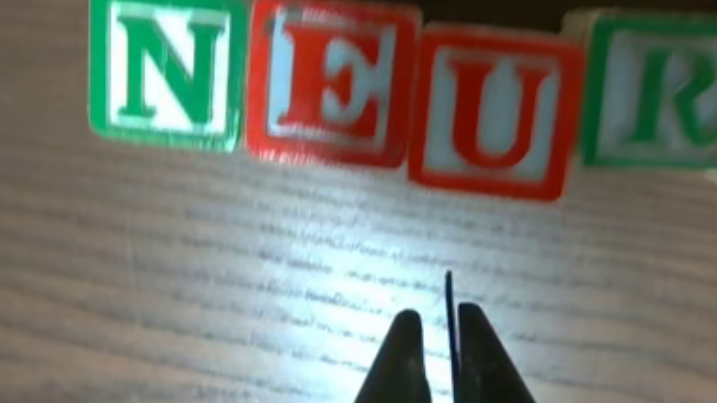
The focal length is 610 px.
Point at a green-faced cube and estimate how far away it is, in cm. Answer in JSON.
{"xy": [170, 29], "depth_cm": 11.0}
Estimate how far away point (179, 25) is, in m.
0.110
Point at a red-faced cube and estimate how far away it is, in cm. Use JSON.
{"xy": [499, 76], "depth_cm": 11.0}
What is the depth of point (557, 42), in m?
0.108
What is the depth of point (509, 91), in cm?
11.0
